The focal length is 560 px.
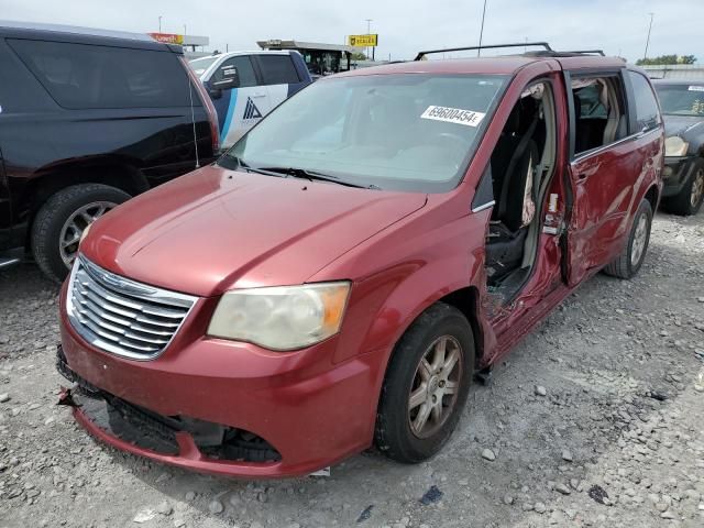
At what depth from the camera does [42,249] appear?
391 centimetres

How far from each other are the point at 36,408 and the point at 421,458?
1.92m

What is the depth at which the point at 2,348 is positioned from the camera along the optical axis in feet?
11.2

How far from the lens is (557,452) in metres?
2.59

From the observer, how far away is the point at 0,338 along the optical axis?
3.51 meters

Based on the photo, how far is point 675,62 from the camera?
54250mm

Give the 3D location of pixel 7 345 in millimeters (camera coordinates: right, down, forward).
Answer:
(-2098, 499, 3430)

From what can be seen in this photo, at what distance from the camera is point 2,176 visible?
12.1 feet

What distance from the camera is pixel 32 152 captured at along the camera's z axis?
3.81m

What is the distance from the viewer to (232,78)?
232 inches

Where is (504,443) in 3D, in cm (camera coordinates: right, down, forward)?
(72, 85, 265)

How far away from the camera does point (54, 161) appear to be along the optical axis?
3.91 m

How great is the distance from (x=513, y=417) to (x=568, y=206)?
1285 millimetres

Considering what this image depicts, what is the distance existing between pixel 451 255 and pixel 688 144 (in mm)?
6114

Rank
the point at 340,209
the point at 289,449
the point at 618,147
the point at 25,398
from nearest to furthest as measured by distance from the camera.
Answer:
the point at 289,449 < the point at 340,209 < the point at 25,398 < the point at 618,147

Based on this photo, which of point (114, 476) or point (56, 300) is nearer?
point (114, 476)

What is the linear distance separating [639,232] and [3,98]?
4.90 meters

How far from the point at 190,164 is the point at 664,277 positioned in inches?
166

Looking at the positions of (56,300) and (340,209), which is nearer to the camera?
(340,209)

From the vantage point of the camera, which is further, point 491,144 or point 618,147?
point 618,147

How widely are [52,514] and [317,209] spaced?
158 centimetres

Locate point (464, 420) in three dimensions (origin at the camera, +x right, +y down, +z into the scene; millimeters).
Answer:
(561, 780, 2807)

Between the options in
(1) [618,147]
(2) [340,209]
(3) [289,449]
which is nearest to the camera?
(3) [289,449]
